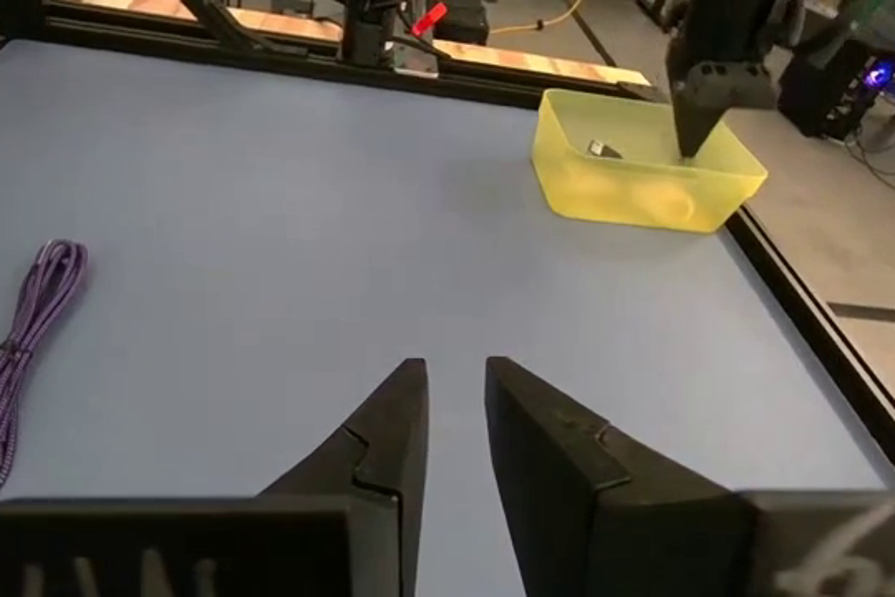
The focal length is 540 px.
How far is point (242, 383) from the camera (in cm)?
30.6
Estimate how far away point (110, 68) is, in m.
0.538
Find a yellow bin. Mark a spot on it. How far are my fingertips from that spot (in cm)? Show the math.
Where the fingertips would meet: pixel (465, 385), depth ≈ 10.9 cm
Yellow bin: pixel (645, 188), depth ≈ 45.3 cm
Forward = object depth − fingertip depth = 45.3 − 10.9 = 34.4 cm
Right of the fingertips ≈ 18.6 cm
Down from the fingertips ≈ -10.8 cm
Distance = √(forward² + right² + down²) = √(34.4² + 18.6² + (-10.8)²) = 40.6 cm
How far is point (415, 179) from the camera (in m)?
0.480
